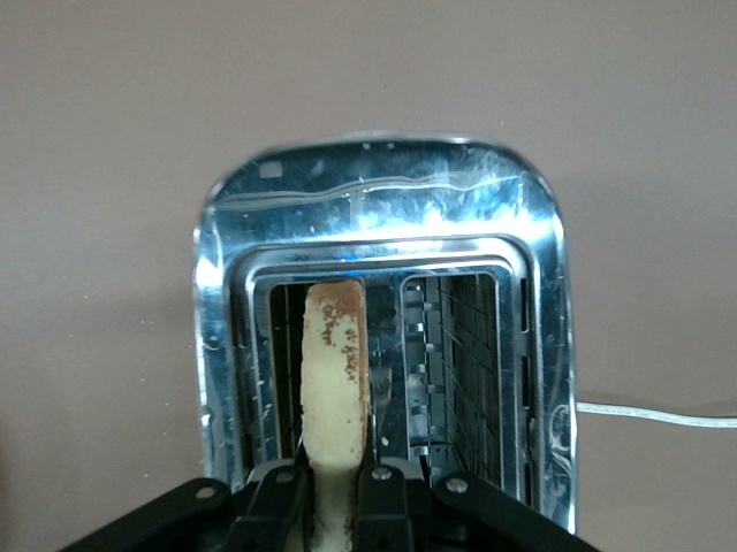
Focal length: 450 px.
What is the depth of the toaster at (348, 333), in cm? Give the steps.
Real size ~ 14.9 cm
Edges: (196, 333), (571, 333)
Size in the image = 571 - 196 = 375 px
Depth = focal length * real size / size in the image = 450 * 14.9 / 375 = 17.9 cm
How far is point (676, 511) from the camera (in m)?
0.365
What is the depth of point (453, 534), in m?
0.104
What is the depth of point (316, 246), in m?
0.170
